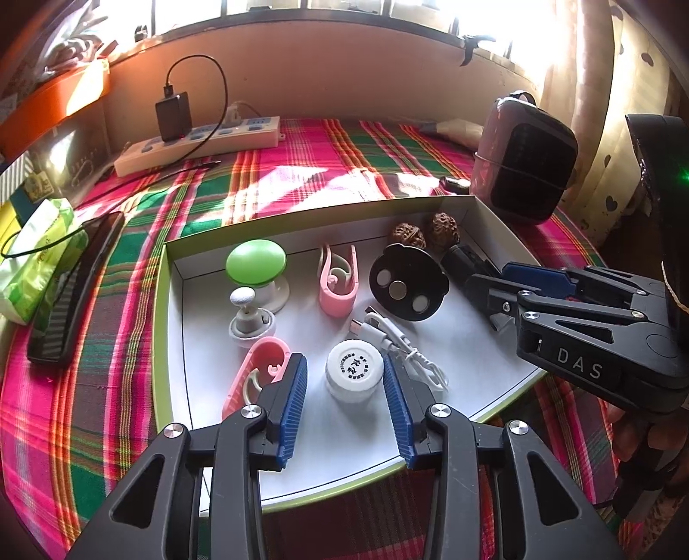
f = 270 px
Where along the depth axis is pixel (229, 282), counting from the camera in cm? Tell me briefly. I'd say 16.1 cm.
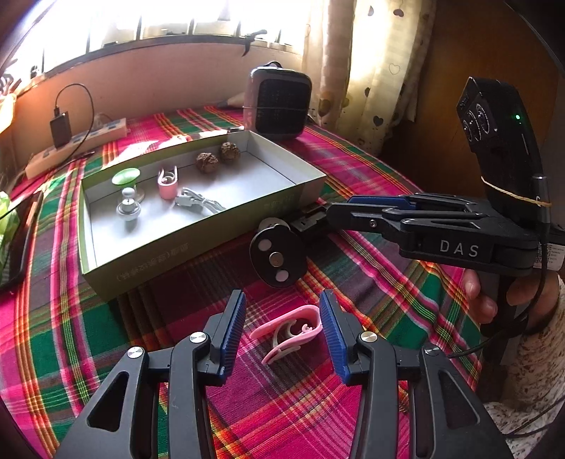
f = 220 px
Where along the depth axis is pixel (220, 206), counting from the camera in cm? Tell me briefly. I'd say 19.7 cm.
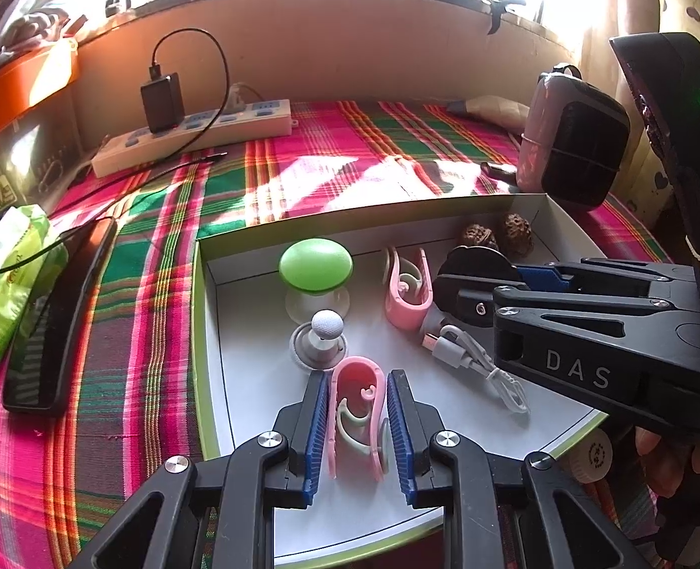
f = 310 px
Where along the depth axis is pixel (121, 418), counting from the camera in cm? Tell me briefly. I'd say 11.1 cm.
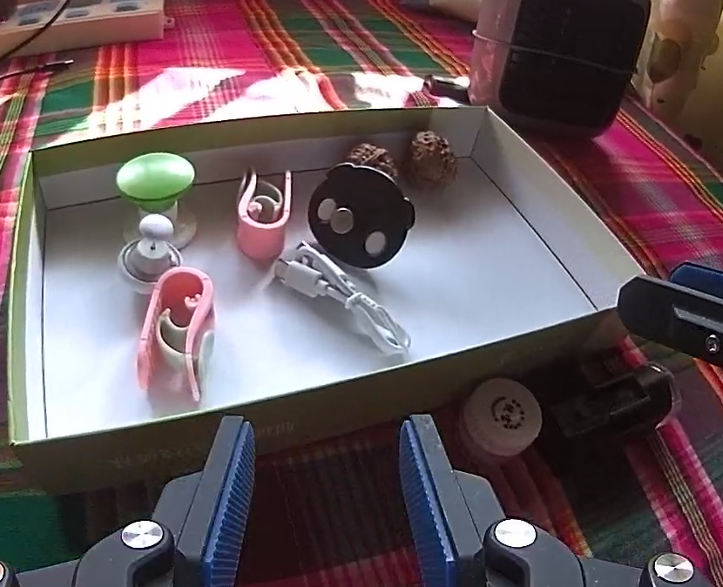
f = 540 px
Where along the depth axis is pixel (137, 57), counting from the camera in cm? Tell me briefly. I'd say 34.5 cm.
